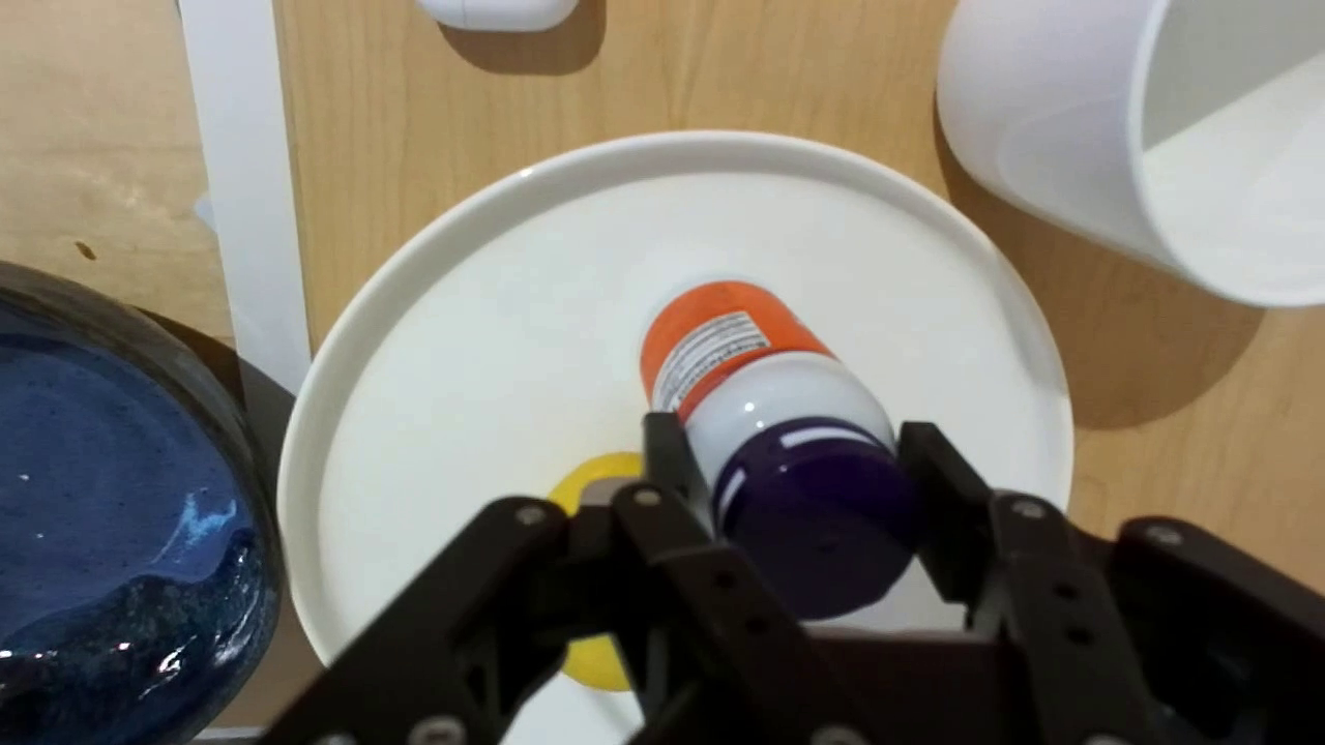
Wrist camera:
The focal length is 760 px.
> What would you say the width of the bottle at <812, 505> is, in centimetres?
around 4.0 cm
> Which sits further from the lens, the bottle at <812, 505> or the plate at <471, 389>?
the plate
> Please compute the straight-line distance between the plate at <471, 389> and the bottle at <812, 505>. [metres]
around 0.131 m
